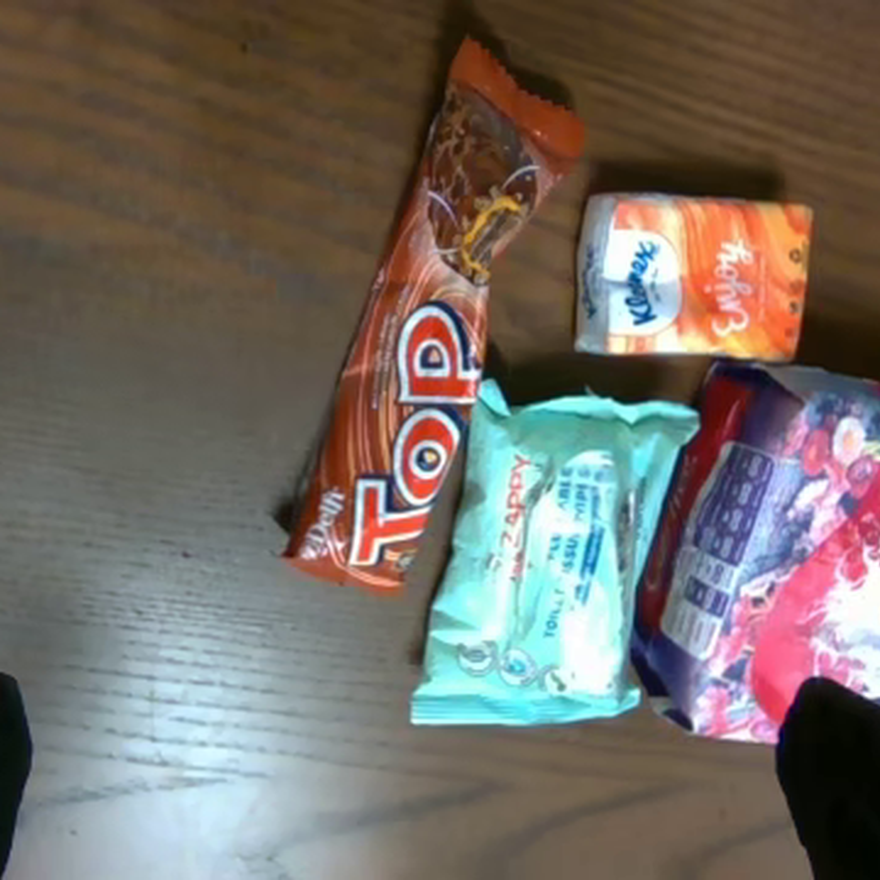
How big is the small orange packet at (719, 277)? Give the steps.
Real size: about 7.4 cm
Opposite edges: (580, 271), (804, 281)
Size in the image = sqrt((804 - 580)^2 + (281 - 271)^2) = 224 px
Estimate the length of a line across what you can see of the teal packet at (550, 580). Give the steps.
Real size: about 12.3 cm
Opposite edges: (520, 724), (589, 397)
Size in the image = sqrt((589 - 520)^2 + (724 - 397)^2) = 334 px
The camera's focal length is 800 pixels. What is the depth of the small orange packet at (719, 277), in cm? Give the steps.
Distance = focal length * real size / size in the image = 800 * 7.4 / 224 = 26.4 cm
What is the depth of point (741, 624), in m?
0.26
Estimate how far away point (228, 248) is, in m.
0.25
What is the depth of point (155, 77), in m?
0.23
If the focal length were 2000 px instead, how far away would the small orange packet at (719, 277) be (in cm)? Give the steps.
Distance = focal length * real size / size in the image = 2000 * 7.4 / 224 = 66.1 cm
